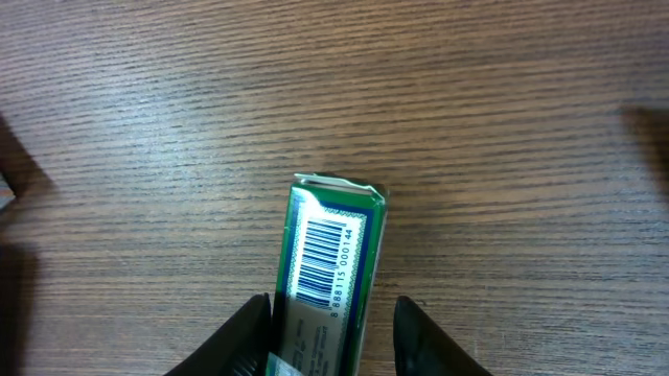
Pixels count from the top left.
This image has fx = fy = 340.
**Question:** How far off is the surface at (589, 351) from whoever took this picture? No need to be exact. Use a full sentence.
**Answer:** Measured from the camera, the surface at (589, 351) is 0.11 metres away.

**Question:** How far does the camera sit from the surface at (477, 165)? No need to be exact. Use a full sentence.
**Answer:** The surface at (477, 165) is at a depth of 0.11 metres.

**Question:** What distance separates the surface at (160, 315) from the camera? No need to be exact. Use a full sentence.
**Answer:** Measured from the camera, the surface at (160, 315) is 0.14 metres away.

**Question:** Camera distance of the surface at (109, 303)? No need to be exact. Use a full sentence.
**Answer:** The depth at the surface at (109, 303) is 0.14 metres.

**Question:** Along the viewing direction, how far away is the surface at (651, 234)? No need to be exact. Use a full sentence.
**Answer:** From the look of it, the surface at (651, 234) is 0.11 metres from the camera.

**Question:** What's the distance from my viewpoint to the surface at (454, 277)? No need to be exact. Use a full sentence.
**Answer:** In camera coordinates, the surface at (454, 277) has a depth of 0.12 metres.

